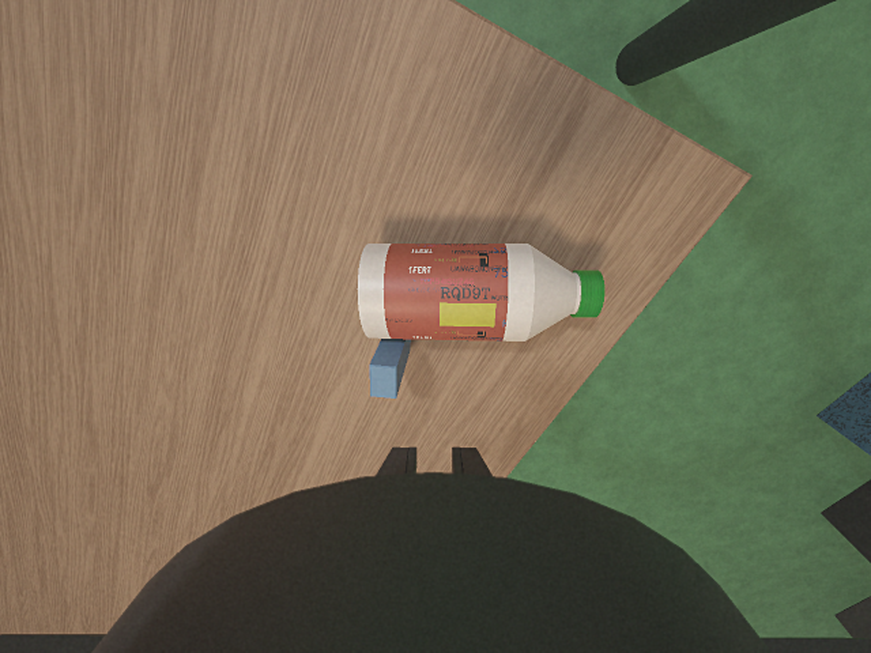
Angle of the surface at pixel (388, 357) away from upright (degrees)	0
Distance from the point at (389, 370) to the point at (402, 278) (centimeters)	5.7
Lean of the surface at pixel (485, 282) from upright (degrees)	59
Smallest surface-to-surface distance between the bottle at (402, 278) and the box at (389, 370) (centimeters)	0.4
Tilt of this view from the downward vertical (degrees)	26
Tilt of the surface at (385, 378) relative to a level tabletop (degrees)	0
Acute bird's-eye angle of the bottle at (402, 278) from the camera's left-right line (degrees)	1
